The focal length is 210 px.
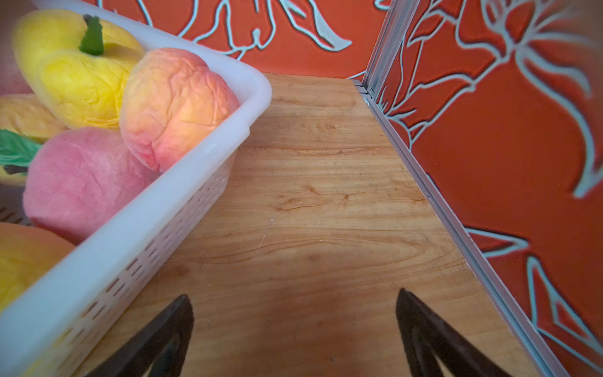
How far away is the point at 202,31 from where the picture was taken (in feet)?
1.228

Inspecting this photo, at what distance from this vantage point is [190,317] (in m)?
0.095

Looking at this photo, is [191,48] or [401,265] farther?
[401,265]

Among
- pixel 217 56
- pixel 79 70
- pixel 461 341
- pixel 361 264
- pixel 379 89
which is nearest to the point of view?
pixel 461 341

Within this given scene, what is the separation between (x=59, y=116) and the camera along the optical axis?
0.477 ft

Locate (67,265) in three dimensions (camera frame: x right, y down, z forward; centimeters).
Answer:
(-7.1, 2.4, 6.6)

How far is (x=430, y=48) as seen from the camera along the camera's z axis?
1.143 feet

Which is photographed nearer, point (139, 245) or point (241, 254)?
point (139, 245)

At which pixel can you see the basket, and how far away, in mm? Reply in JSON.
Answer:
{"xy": [136, 222], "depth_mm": 78}

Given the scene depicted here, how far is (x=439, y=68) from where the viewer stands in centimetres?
33.2

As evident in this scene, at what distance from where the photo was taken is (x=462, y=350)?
0.063 metres

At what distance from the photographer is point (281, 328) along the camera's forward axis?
153 mm

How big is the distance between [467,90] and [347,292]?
30.5 cm

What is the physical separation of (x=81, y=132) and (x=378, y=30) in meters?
0.491

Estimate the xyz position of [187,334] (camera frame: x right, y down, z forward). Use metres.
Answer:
(-0.047, 0.061, 0.092)

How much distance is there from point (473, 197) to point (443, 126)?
0.109 meters

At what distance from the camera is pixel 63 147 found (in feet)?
0.392

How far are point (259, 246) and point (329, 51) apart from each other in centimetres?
40.1
